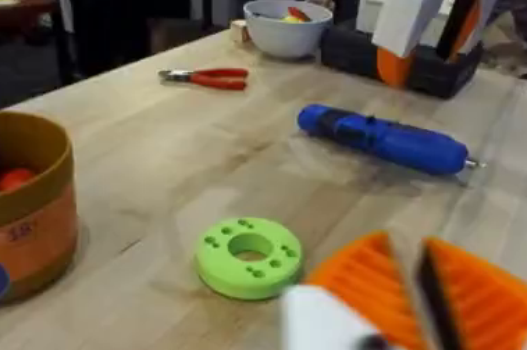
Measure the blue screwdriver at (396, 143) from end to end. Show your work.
Actual span ≈ 22.8 cm
Opposite edges: (297, 119), (481, 164)
Apparent span = √((481 - 297)² + (164 - 119)²) = 189 px
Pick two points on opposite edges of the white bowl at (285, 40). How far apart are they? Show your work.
Actual span ≈ 12.6 cm
Opposite edges: (248, 28), (324, 28)
Apparent span = 324 - 248 = 76 px
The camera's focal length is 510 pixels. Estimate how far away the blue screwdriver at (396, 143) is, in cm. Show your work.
Depth = focal length · actual span / apparent span = 510 · 22.8 / 189 = 61.5 cm
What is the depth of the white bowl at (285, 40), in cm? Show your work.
Depth = focal length · actual span / apparent span = 510 · 12.6 / 76 = 84.6 cm
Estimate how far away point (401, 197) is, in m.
0.54
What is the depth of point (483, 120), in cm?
72.6
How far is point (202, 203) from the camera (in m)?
0.50
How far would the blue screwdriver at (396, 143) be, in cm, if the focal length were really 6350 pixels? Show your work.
Depth = focal length · actual span / apparent span = 6350 · 22.8 / 189 = 766.0 cm
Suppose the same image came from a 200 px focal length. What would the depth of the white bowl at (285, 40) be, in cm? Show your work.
Depth = focal length · actual span / apparent span = 200 · 12.6 / 76 = 33.2 cm
